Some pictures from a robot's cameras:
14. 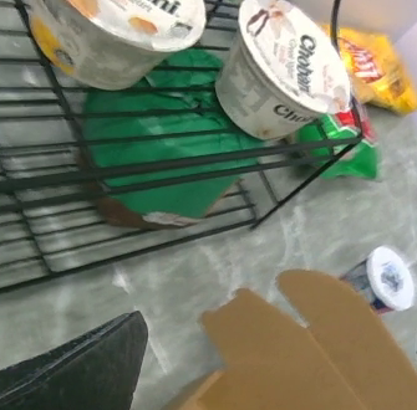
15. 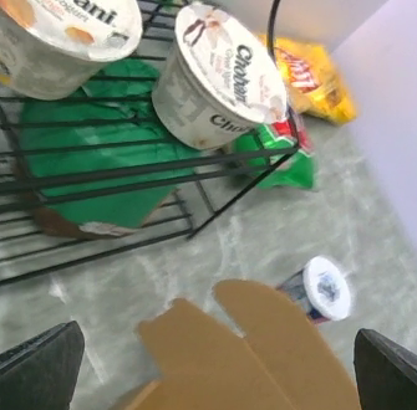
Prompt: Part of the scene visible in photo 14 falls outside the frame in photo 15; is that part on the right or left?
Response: Left.

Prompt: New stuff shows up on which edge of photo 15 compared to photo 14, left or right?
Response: Right.

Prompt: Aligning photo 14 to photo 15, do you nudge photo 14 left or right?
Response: Left.

